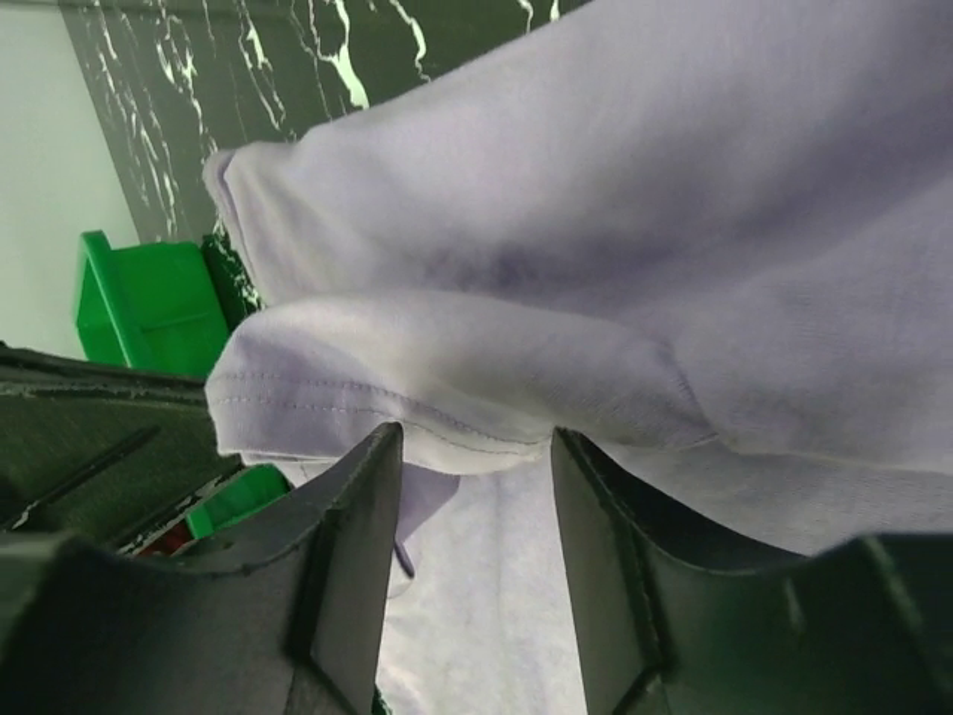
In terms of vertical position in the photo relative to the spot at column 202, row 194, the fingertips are further down.
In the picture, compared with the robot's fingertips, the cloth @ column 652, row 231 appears higher.
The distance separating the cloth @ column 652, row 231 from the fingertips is 7 centimeters.
